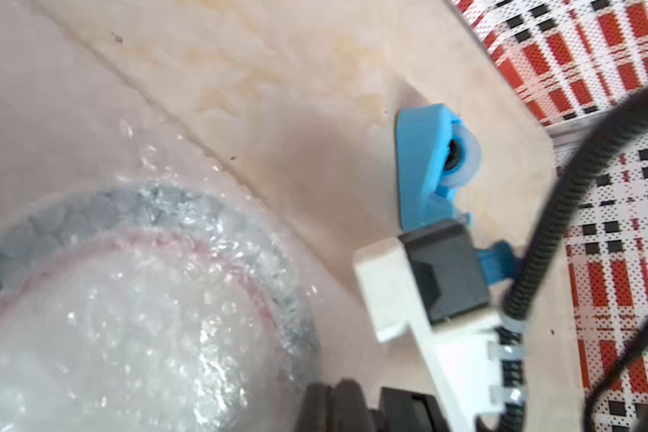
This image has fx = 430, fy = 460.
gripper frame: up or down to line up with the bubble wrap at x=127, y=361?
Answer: down
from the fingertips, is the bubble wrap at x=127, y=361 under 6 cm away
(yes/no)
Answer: no
